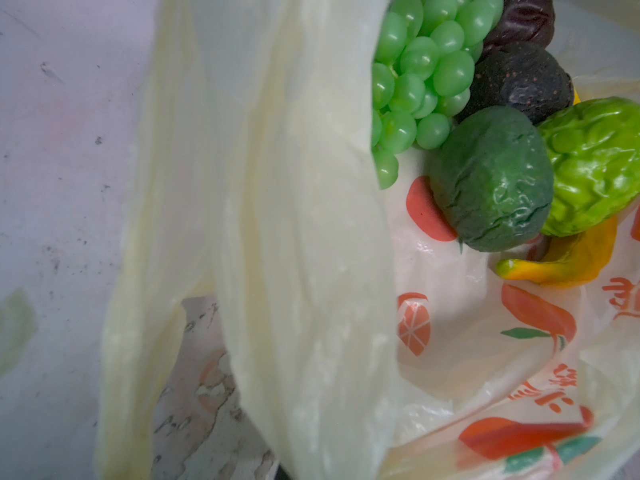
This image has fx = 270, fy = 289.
Input: How far does the spot at pixel column 581, row 368 lie from the point of view of this shot?
Output: 10.5 centimeters.
Input: From where this photo was taken, how far away is the banana at pixel column 567, row 257?
Output: 15.8 centimeters.
Input: Say the depth of the spot at pixel column 591, row 233.
Output: 15.8 centimeters.
Input: Say the depth of the spot at pixel column 551, row 176.
Output: 13.5 centimeters.
Input: What's the depth of the spot at pixel column 78, row 27 in this frame?
Output: 12.7 centimeters.
Input: Let me know the depth of the spot at pixel column 506, row 50.
Output: 16.0 centimeters.
Input: If I'm looking through this camera, how far away is the spot at pixel column 181, row 401?
Output: 10.0 centimeters.
